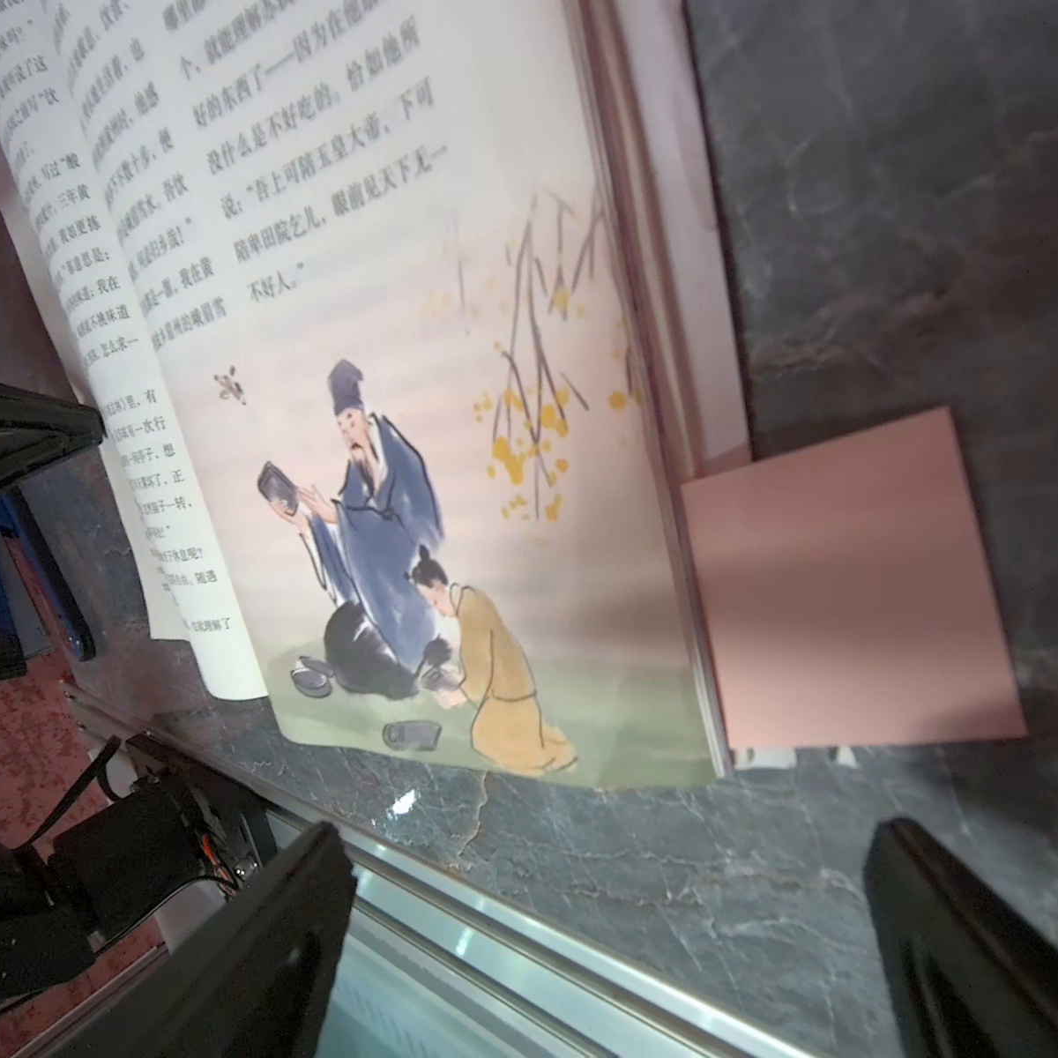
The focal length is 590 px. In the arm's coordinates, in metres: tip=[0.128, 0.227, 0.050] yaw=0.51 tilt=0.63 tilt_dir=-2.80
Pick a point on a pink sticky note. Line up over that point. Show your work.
Pink sticky note: at (847, 587)
Where the gripper would land: (716, 720)
Gap right in the image ≈ 0.021 m
Gap up in the image ≈ 0.034 m
Image right, in the arm's axes = (cos(yaw), sin(yaw)) = (cos(0.51), sin(0.51)) = (0.873, 0.488)
Image up, in the arm's axes = (-sin(yaw), cos(yaw)) = (-0.488, 0.873)
Move = gap right × image right + gap up × image up = 0.021 × (0.873, 0.488) + 0.034 × (-0.488, 0.873) = (0.002, 0.040) m
New position = tip + move = (0.128, 0.227) + (0.002, 0.040) = (0.130, 0.267) m
Length of the move = √(0.002² + 0.040²) = 0.040 m
Lined up to begin with (within 0.02 m)? 0.040 ≥ 0.02, so no
